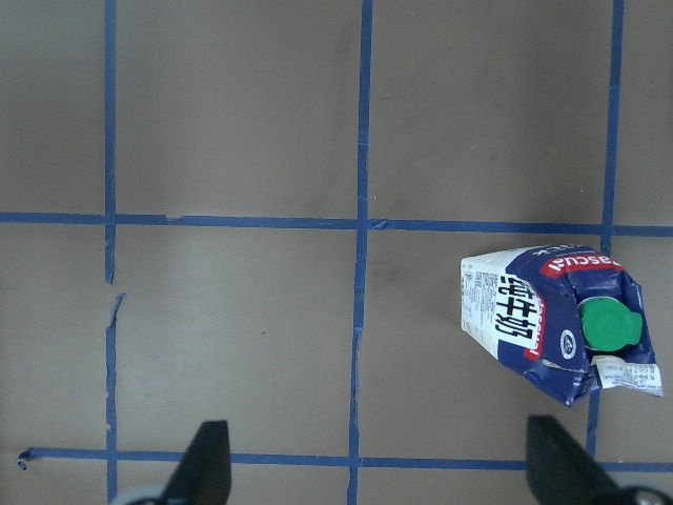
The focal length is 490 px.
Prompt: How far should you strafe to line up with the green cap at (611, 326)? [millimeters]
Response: From here, 148 millimeters right.

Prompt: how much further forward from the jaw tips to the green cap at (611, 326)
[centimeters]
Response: Estimated 12.9 centimeters.

